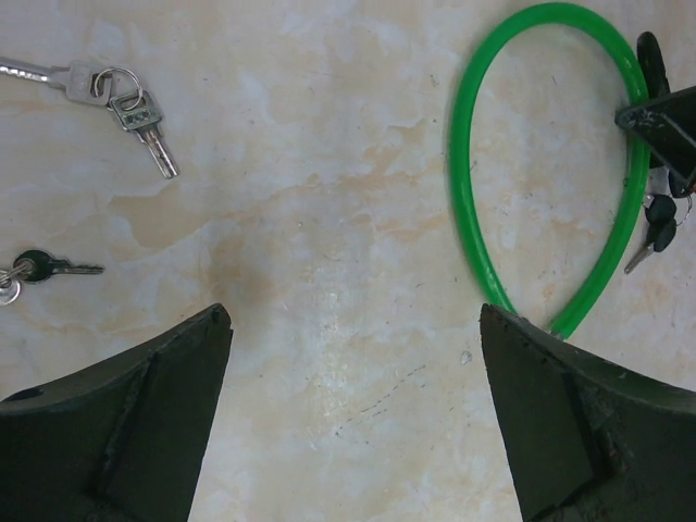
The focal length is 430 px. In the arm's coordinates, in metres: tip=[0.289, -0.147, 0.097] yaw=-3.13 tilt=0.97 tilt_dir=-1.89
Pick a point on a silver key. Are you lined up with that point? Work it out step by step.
Silver key: pixel (73, 78)
Spot straight below the gripper: (292, 301)
Gap right in the image: about -0.099 m
Gap up in the image: about 0.099 m
Image right, in the arm's axes = (cos(yaw), sin(yaw)) = (cos(-3.13), sin(-3.13)) = (-1.000, -0.012)
Image up, in the arm's axes = (-sin(yaw), cos(yaw)) = (0.012, -1.000)
Move = gap right * image right + gap up * image up = -0.099 * (-1.000, -0.012) + 0.099 * (0.012, -1.000) = (0.100, -0.098) m
Goal = tip + move = (0.289, -0.147) + (0.100, -0.098) = (0.389, -0.245) m
Distance to move = sqrt(0.100^2 + (-0.098)^2) = 0.140 m
Lined up (within 0.02 m)? 0.140 >= 0.02, so no
